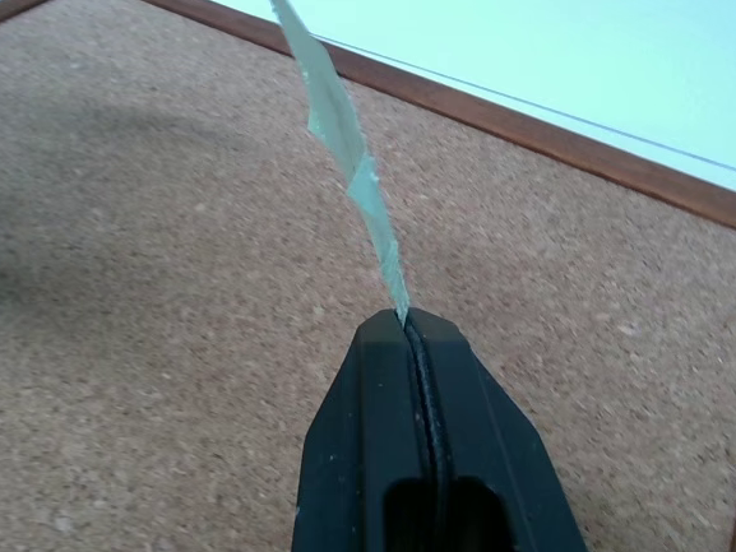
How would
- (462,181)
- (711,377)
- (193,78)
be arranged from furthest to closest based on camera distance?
1. (193,78)
2. (462,181)
3. (711,377)

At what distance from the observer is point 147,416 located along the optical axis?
127 mm

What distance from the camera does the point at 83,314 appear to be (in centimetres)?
14.5

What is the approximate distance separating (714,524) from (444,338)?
0.088m

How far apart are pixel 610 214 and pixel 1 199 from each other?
0.213 metres

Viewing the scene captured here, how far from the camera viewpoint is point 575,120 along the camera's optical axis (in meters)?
0.226

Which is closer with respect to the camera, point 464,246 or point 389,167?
point 464,246

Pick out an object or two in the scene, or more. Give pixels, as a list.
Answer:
- note (337, 128)

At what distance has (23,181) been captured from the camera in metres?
0.177

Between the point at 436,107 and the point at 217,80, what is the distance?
0.096 meters

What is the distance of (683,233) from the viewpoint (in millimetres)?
171

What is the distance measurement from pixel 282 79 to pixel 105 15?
0.112 metres

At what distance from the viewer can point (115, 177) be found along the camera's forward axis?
0.180 meters

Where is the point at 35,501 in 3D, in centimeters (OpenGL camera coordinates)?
(-7.8, -5.3, -11.3)

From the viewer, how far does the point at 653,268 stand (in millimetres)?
162

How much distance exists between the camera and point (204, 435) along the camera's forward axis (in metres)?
0.125

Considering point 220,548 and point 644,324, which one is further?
point 644,324

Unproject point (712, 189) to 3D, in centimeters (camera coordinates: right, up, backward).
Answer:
(12.2, 3.1, -18.1)
